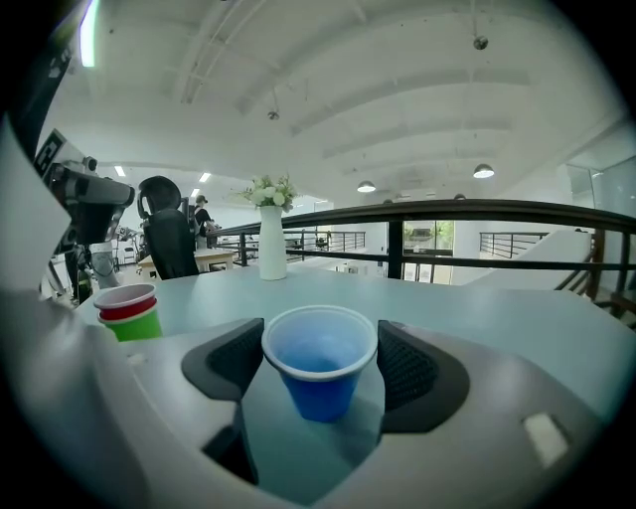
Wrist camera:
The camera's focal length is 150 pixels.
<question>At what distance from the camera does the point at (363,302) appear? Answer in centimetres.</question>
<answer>30.9</answer>
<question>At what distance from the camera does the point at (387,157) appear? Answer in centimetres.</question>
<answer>401.6</answer>
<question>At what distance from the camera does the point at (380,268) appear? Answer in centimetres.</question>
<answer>679.4</answer>
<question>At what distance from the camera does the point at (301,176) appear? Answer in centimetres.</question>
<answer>407.5</answer>
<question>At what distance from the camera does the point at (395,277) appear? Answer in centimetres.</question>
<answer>62.0</answer>
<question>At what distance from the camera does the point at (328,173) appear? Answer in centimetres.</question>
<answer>485.1</answer>
